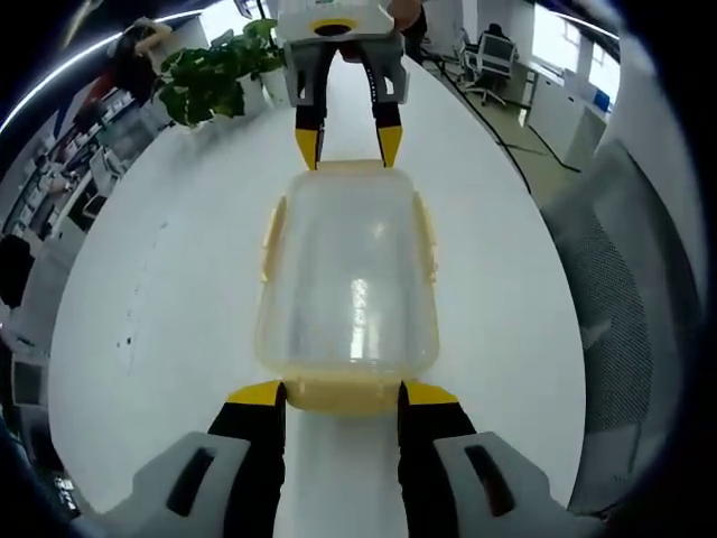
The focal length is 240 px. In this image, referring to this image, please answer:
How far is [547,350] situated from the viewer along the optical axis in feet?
0.56

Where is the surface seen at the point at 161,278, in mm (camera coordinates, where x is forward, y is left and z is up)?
(263, 277, -10)

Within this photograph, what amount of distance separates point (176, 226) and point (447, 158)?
0.45 meters

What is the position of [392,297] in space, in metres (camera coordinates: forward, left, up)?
(0.200, -0.034, -0.022)

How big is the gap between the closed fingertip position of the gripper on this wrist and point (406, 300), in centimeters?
9.1

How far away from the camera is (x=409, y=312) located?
0.19 meters

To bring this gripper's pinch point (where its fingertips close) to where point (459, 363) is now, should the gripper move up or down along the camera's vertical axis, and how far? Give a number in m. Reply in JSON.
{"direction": "down", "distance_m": 0.030}

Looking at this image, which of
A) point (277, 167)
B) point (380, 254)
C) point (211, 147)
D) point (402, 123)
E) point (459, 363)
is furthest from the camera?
point (211, 147)

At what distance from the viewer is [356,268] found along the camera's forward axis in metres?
0.21

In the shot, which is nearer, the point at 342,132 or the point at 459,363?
the point at 459,363

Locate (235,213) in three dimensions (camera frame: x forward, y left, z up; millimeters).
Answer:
(301, 166, 82)

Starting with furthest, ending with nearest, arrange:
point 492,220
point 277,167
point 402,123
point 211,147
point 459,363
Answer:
point 211,147
point 402,123
point 277,167
point 492,220
point 459,363

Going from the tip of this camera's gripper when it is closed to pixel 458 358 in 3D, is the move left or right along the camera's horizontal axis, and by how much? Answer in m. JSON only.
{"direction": "right", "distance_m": 0.096}

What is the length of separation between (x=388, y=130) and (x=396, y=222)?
0.304 feet

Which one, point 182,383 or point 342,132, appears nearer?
point 182,383

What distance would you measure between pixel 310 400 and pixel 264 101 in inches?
26.10

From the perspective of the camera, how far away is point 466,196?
27.3 cm

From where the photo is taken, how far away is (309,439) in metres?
0.16

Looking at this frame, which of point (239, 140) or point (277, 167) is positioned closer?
point (277, 167)

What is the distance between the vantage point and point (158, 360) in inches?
8.04

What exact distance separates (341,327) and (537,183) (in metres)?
1.95

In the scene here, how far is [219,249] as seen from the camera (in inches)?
10.71

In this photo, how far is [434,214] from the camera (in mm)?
262

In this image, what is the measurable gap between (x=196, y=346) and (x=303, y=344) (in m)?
0.14

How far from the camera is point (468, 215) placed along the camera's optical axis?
0.846 feet

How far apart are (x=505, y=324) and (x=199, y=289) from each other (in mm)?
340

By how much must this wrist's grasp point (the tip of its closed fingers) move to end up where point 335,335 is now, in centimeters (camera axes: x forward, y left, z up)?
(6.2, 1.1, -0.1)
